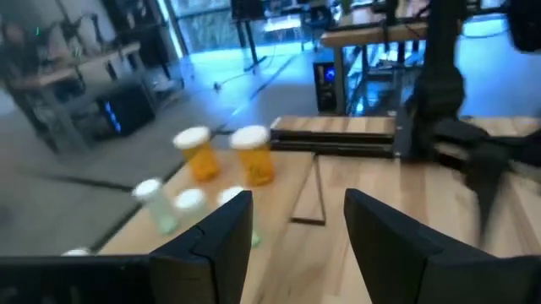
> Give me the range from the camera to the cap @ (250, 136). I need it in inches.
By my estimate, the cap @ (250, 136) is 12.8 inches from the camera.
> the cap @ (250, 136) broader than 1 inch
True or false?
True
